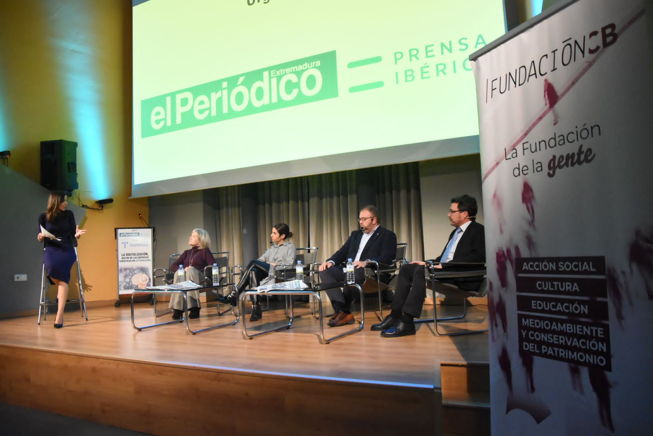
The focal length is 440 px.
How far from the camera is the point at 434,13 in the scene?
4027mm

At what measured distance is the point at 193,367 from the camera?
7.60 feet

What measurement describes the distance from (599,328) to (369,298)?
392 cm

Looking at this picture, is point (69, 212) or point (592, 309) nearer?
point (592, 309)

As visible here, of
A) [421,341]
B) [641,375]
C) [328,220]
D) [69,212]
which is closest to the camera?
[641,375]

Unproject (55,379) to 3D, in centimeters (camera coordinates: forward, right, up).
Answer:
(286, -175, -104)

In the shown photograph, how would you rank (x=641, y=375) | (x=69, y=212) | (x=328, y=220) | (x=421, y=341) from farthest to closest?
1. (x=328, y=220)
2. (x=69, y=212)
3. (x=421, y=341)
4. (x=641, y=375)

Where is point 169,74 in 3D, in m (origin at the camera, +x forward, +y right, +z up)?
(5.56, -1.96, 1.80)

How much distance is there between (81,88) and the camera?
619cm

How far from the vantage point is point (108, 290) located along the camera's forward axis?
630cm

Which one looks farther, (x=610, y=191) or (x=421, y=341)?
(x=421, y=341)

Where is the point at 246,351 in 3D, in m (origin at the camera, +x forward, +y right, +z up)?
(2.70, -0.48, -0.81)

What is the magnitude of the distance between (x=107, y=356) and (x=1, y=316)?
3333 mm

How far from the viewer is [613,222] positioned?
47.7 inches

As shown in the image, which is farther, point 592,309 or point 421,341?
point 421,341

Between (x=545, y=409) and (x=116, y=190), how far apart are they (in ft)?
21.0

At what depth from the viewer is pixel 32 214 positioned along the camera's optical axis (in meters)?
5.40

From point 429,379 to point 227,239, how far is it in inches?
182

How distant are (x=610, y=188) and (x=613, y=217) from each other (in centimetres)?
8

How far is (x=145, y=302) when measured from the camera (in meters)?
6.38

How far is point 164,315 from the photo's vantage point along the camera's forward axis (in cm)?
487

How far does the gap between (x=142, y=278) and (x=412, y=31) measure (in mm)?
4604

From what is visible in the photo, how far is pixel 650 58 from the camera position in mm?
1139
